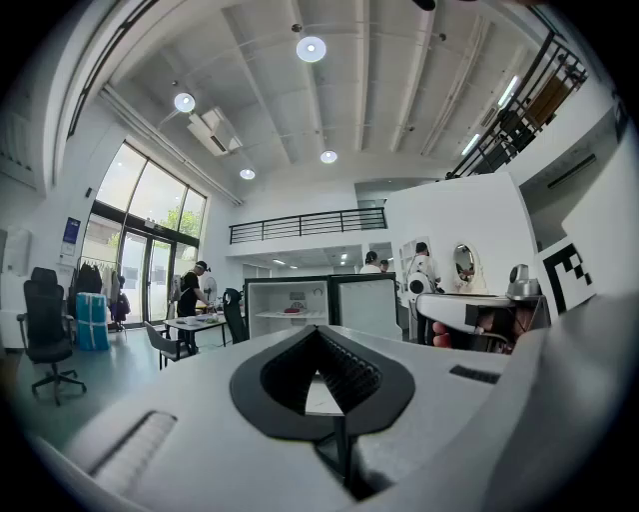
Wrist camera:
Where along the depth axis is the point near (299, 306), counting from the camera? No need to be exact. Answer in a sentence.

From where the picture was taken, the point near (299, 306) is about 3 ft away.

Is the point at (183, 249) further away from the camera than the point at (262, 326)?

Yep

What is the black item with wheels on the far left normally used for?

Sitting on

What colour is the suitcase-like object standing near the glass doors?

It is light blue.

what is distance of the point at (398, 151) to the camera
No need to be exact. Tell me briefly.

The depth of the point at (398, 151) is 16 ft.

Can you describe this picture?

A wide-angle view from a gripper shows a bright, high-ceilinged white room with a few people, office chairs, a table, tall glass doors and an upper level with black railings.

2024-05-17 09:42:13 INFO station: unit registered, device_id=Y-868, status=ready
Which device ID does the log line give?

Y-868

